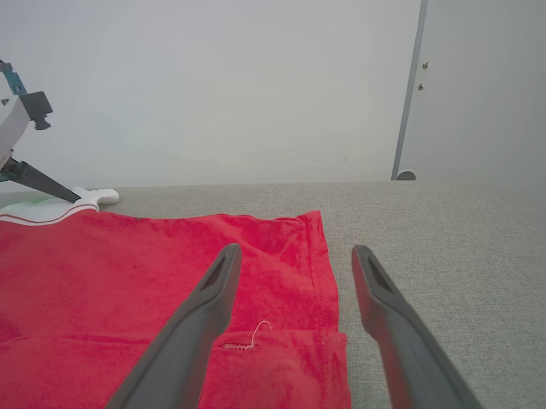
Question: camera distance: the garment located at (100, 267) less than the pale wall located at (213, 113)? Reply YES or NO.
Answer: YES

